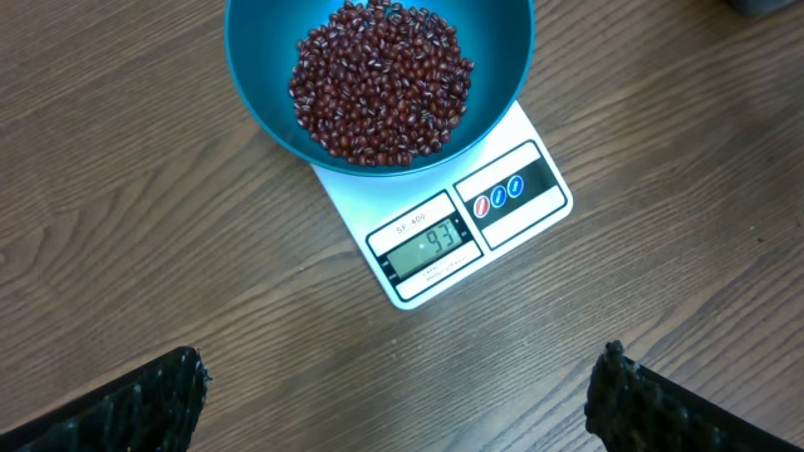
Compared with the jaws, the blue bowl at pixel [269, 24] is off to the left.
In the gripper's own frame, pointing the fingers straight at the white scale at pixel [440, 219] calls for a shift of 3 cm right and 5 cm down.
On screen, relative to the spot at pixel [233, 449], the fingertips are higher.
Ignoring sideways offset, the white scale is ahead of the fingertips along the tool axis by 19 cm.
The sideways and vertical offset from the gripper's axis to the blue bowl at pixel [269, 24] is 8 cm left and 7 cm up.
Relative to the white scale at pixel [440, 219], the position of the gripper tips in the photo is lower.
